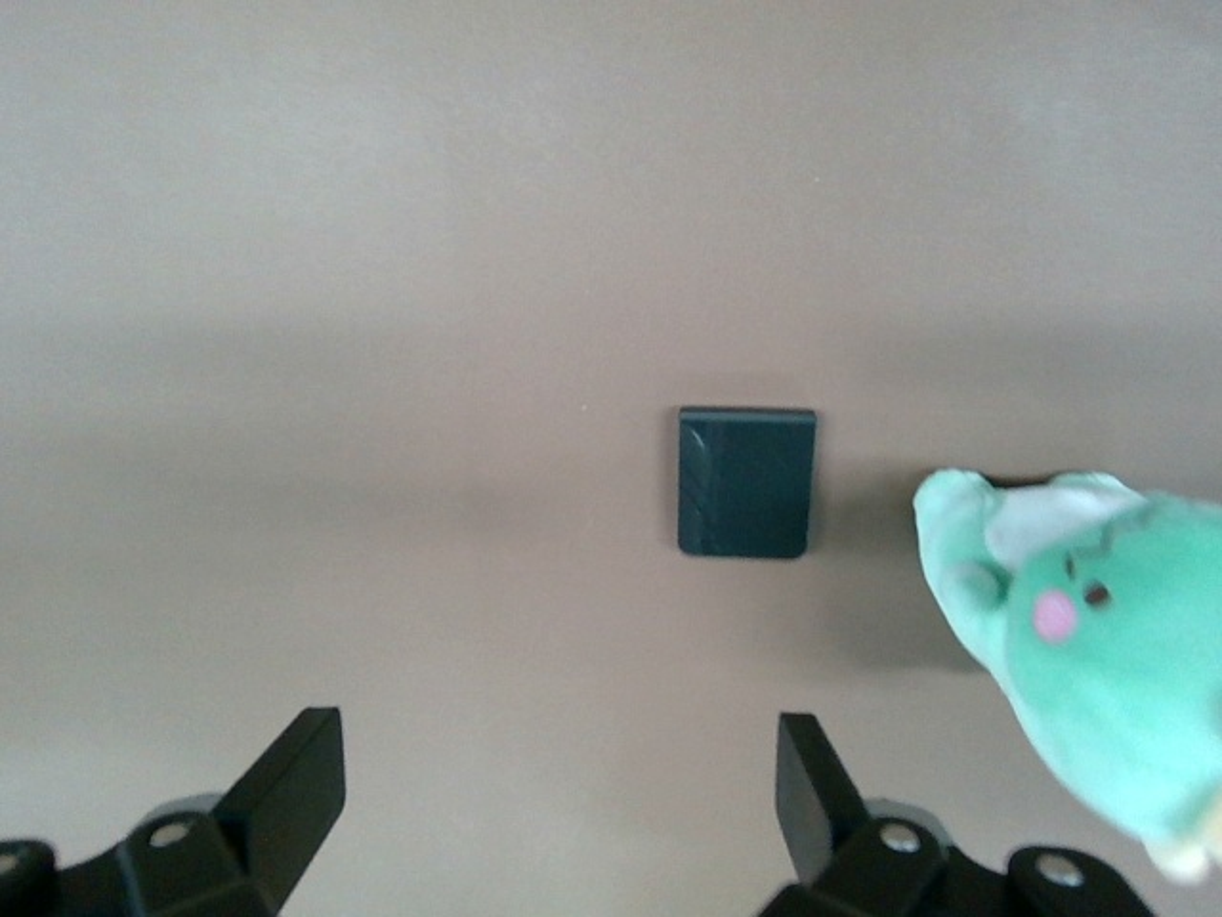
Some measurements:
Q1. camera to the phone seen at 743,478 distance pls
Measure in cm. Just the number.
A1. 40.4

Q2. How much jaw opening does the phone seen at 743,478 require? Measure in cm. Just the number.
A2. 7.2

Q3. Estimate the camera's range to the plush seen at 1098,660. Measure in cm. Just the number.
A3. 24.3

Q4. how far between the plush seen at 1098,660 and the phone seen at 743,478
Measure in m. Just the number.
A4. 0.193

